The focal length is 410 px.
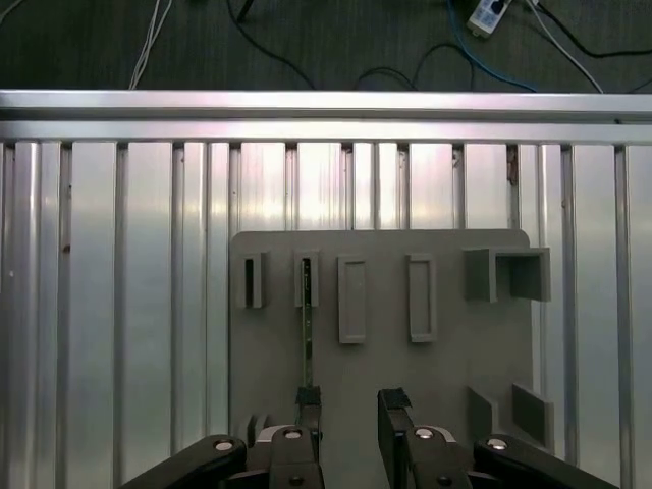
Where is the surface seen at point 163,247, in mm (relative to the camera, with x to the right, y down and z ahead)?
(-112, -2, 282)

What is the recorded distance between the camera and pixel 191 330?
0.280 meters

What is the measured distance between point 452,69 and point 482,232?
102.8cm

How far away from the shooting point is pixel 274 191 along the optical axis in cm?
28.6

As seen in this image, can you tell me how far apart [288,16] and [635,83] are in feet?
3.364

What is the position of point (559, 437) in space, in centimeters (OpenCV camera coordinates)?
(16.7, 13.2, 28.2)

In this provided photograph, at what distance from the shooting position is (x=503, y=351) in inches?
10.89

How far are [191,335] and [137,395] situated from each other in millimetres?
55

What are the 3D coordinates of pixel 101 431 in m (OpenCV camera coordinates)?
(-0.153, 0.125, 0.275)

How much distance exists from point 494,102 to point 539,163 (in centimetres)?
5.5

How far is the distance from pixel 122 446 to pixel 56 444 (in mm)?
44

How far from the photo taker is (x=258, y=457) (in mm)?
107

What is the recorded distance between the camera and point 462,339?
10.86 inches

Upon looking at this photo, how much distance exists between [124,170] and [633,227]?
370mm

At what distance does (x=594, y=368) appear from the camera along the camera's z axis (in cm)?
28.5

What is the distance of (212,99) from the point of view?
0.933 feet

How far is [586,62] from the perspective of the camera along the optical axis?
3.810 feet

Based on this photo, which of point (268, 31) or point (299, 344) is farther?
point (268, 31)

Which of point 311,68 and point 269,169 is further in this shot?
point 311,68

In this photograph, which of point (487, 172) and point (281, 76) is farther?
point (281, 76)

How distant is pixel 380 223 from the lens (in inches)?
11.20
